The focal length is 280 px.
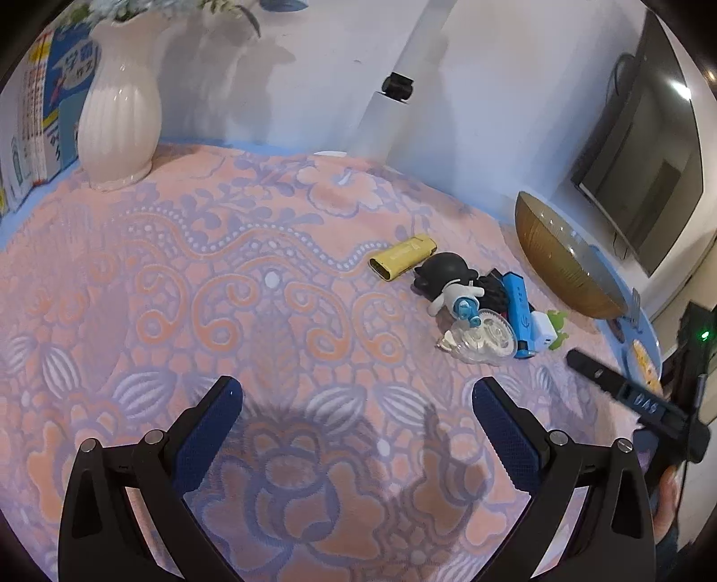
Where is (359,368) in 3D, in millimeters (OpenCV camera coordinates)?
(2, 39, 151)

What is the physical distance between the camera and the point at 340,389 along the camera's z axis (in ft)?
0.454

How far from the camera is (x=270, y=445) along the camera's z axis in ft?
0.351

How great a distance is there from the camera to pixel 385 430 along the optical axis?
131 mm

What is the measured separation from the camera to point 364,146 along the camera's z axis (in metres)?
0.291

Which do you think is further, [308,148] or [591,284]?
[308,148]

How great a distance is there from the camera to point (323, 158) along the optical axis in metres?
0.281

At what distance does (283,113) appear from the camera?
308 mm

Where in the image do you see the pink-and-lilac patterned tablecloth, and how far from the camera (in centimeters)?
(269, 286), 16.5 centimeters

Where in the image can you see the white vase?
[120,103]

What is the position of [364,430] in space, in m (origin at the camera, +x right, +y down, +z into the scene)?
(0.005, 0.066, 0.127)

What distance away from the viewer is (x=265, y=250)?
18.4cm

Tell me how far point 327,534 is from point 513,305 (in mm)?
225

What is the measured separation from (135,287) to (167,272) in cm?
2.3

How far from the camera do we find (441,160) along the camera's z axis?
1.313ft

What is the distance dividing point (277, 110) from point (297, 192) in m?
0.178

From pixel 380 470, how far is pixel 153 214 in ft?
0.757

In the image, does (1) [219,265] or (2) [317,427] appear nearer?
(2) [317,427]

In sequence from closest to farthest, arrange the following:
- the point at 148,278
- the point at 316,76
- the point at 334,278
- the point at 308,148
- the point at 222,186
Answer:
the point at 148,278
the point at 334,278
the point at 222,186
the point at 316,76
the point at 308,148
